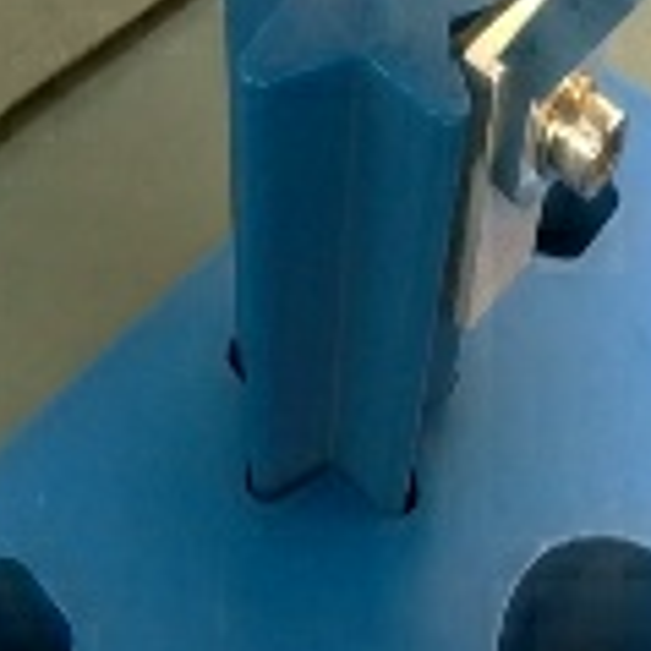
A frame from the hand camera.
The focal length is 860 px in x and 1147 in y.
Prompt: Tell me the distance between the camera and the point at [24, 298].
Response: 254 millimetres

Prompt: Estimate depth: the point at [347, 221].
Response: 126 millimetres

Prompt: The point at [358, 177] is how far from the camera?
Response: 120 millimetres

Prompt: So how far away from us is the point at [79, 560] in this picture?
Response: 150 millimetres

Prompt: I want to know how far the point at [281, 560] is from the camera.
Response: 151 millimetres

Prompt: Depth of the point at [314, 571] from the viewer?
Response: 150 millimetres

